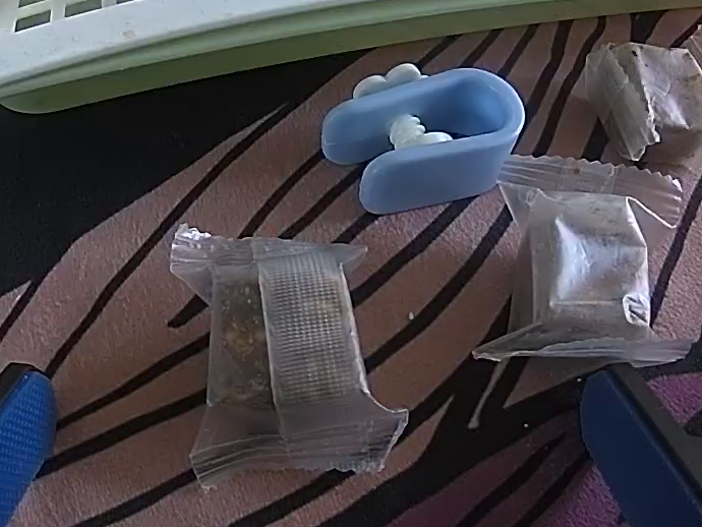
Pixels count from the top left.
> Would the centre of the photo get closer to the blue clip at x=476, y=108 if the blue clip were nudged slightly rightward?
no
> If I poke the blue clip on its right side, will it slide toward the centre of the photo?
yes
